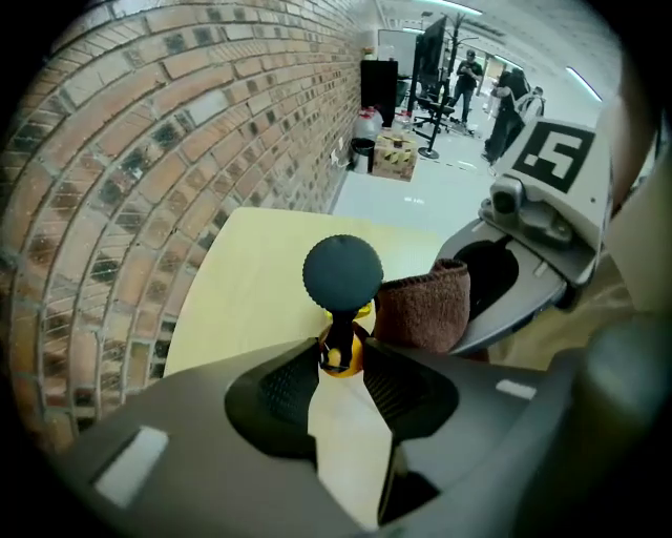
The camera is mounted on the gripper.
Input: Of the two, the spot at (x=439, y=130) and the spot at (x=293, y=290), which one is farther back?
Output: The spot at (x=439, y=130).
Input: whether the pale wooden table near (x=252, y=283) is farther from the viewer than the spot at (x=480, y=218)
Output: Yes.
